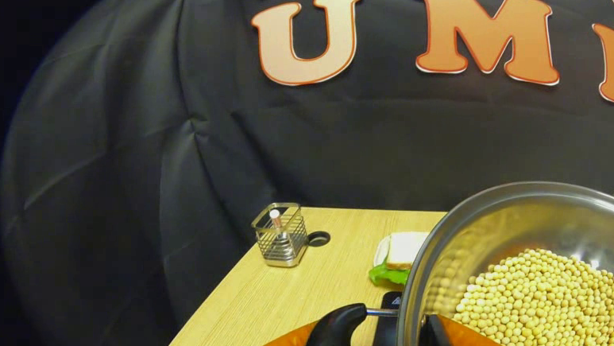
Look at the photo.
Looking through the camera, the surface at (491, 345) is about 6.2 cm away.
When the surface at (426, 76) and the surface at (396, 236) are compared by camera distance, the farther is the surface at (426, 76).
Taking depth into account, the surface at (279, 40) and the surface at (491, 345) are 72.0 cm apart.
From the viewpoint of this photo, the surface at (279, 40) is 57.3 cm away.
